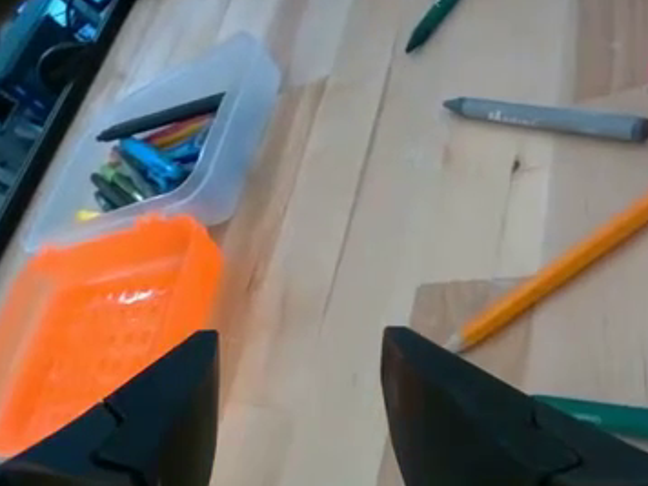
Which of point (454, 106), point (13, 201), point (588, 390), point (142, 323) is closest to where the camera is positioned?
point (588, 390)

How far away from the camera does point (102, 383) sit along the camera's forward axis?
1.092 ft

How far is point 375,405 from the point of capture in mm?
222

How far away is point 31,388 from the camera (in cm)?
38.2

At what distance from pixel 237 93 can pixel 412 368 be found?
0.280m

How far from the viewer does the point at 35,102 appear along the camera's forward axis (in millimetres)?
3164

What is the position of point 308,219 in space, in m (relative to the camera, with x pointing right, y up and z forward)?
(-0.009, 0.012, 0.302)

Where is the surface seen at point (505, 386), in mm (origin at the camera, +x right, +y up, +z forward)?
(24, -20, 83)

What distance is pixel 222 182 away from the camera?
0.324 metres

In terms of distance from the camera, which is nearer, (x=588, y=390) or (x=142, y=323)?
(x=588, y=390)

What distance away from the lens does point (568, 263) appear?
202 mm

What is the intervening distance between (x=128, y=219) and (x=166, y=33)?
0.329 metres

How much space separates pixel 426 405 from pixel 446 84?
0.755 ft

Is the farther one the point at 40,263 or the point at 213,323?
the point at 40,263

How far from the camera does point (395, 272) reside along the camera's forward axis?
0.817ft

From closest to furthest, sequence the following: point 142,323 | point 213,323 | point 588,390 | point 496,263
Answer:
point 588,390, point 496,263, point 213,323, point 142,323

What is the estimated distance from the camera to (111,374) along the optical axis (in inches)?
13.06

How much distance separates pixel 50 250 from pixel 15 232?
0.230 meters

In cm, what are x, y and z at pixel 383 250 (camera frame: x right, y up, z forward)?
(2.5, -0.3, 25.9)

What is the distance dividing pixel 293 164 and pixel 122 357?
0.491 ft

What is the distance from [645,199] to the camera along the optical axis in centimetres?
19.8

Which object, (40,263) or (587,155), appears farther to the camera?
(40,263)

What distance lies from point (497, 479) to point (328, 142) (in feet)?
0.880
